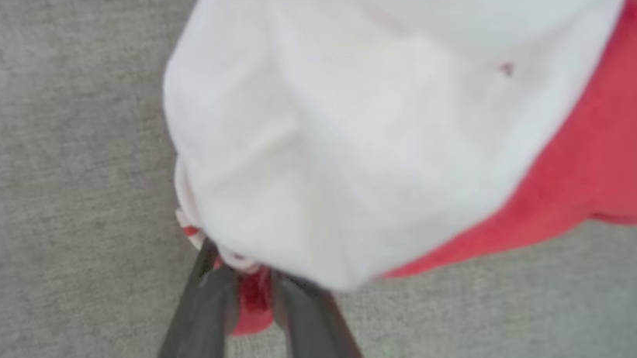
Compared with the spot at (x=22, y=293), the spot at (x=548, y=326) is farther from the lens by 2.2 inches.
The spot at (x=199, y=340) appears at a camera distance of 2.4 inches.
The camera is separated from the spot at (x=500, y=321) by 5.1 inches.
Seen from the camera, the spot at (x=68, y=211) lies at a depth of 3.3 inches.
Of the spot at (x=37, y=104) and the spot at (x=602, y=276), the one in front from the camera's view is the spot at (x=37, y=104).
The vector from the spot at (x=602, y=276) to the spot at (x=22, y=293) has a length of 6.9 inches.
